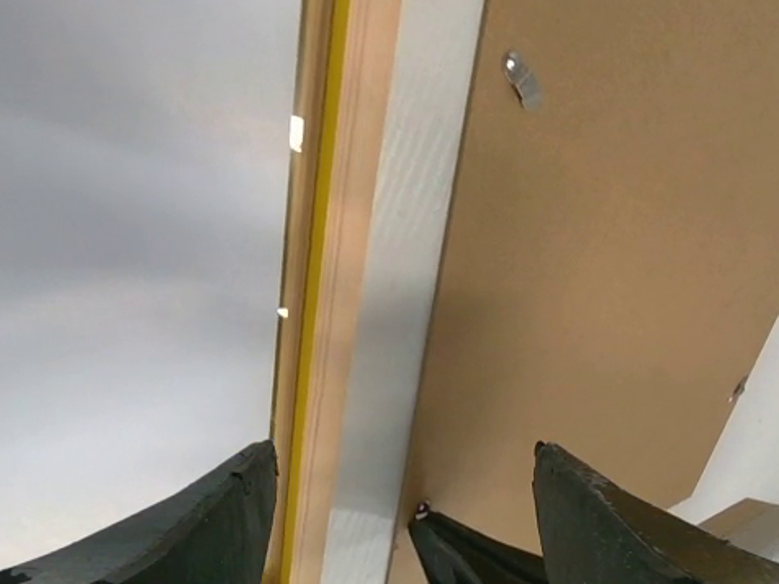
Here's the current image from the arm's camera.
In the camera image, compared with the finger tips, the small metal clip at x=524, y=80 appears higher.
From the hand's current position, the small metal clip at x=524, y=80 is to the right.
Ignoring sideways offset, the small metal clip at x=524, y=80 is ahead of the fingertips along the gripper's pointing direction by 13.5 centimeters.
